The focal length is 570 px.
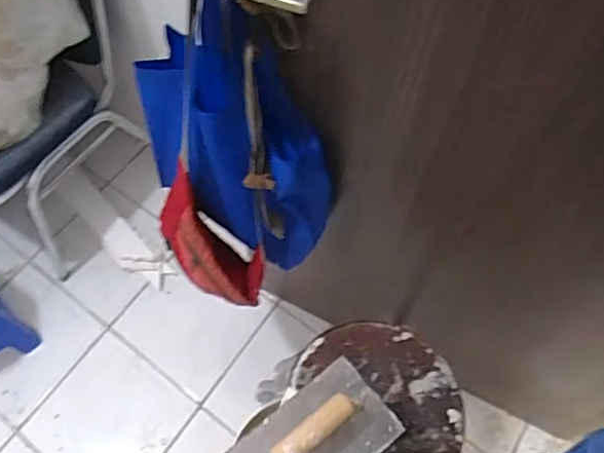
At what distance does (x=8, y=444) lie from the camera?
1245 mm

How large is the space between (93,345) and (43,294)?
188 millimetres

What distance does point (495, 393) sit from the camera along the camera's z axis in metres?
1.273

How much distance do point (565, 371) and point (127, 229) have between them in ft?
3.285

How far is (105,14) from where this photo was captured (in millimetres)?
1119

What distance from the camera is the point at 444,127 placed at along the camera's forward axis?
2.175 ft

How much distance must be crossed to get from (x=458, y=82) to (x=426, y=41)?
56mm

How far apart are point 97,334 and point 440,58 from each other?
111.7 centimetres

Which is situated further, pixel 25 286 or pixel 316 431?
pixel 25 286

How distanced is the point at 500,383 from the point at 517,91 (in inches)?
30.80

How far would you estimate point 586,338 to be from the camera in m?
0.912

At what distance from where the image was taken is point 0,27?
35.91 inches

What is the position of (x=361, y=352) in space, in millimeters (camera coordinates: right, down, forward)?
(86, 191, 935)

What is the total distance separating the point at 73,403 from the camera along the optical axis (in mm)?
1296

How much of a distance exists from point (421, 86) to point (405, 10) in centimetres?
9.4

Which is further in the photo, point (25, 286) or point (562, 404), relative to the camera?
point (25, 286)

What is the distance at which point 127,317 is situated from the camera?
138.8cm

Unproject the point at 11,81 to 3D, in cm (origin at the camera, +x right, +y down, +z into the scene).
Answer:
(-54.7, -27.3, 100.5)

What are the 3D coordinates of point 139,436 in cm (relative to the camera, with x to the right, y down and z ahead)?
(-37.0, 46.0, 129.9)

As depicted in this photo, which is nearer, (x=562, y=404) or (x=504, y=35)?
(x=504, y=35)

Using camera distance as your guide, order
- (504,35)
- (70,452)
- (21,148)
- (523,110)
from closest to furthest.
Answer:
1. (504,35)
2. (523,110)
3. (21,148)
4. (70,452)

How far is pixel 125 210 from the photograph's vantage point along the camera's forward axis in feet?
4.976

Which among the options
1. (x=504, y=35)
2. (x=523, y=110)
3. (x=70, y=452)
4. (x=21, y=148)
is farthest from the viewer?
(x=70, y=452)
